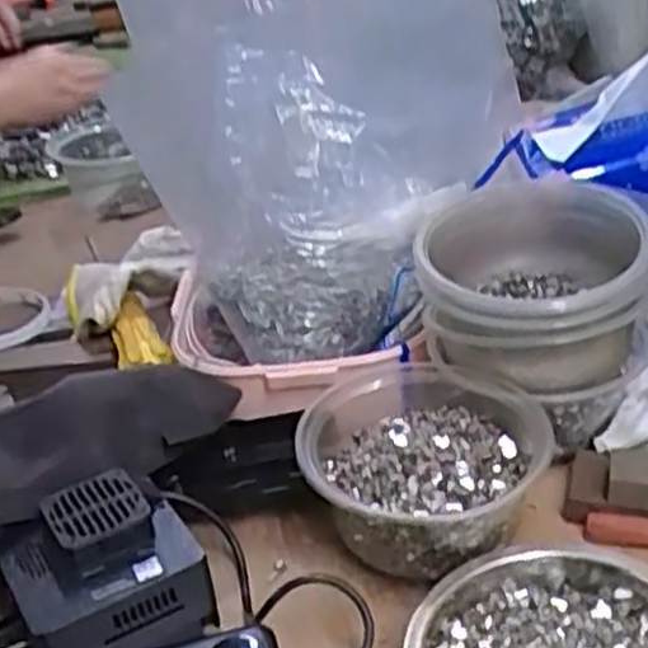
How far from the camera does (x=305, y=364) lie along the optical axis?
0.514 meters

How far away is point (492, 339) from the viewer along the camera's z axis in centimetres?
46.0

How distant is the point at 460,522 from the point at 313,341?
15.8 centimetres

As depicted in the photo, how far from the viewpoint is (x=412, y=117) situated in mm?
561

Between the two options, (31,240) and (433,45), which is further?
(31,240)

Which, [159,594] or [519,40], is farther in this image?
[519,40]

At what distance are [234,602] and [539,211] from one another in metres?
0.262

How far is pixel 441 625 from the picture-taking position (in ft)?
1.304

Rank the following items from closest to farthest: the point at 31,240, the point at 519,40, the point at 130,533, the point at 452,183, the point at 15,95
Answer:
the point at 130,533, the point at 452,183, the point at 519,40, the point at 31,240, the point at 15,95

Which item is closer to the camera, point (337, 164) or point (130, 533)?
point (130, 533)

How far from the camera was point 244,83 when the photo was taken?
51.8 centimetres

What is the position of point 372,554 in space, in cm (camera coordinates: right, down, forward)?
(2.3, 10.6, 43.4)

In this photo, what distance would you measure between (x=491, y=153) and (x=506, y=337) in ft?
0.580

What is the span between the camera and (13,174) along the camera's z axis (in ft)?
3.244

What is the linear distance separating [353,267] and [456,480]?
17.6 centimetres

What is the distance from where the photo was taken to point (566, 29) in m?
0.730

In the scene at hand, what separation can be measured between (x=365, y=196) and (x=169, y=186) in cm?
62.7

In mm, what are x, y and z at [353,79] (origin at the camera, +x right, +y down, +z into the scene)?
(17, -137, 546)

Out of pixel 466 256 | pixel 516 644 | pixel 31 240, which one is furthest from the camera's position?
pixel 31 240

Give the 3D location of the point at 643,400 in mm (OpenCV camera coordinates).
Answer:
(171, 41, 501)

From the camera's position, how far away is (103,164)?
880 millimetres

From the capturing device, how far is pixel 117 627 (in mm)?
397

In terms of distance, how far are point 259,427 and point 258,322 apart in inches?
2.38
